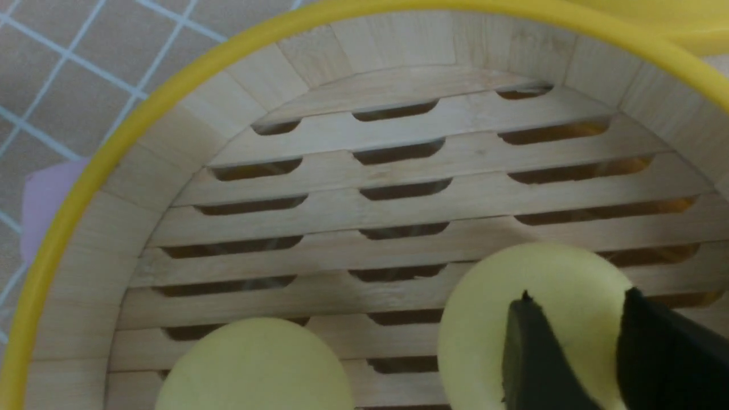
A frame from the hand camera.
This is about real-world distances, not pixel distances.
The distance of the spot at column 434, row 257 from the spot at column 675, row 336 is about eighty-six millimetres.
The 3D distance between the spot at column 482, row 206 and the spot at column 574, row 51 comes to fifty-four millimetres.
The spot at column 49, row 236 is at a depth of one hundred sixty-seven millimetres.
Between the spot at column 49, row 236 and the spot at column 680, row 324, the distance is one hundred seventy-seven millimetres.
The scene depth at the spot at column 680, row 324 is ninety-eight millimetres.
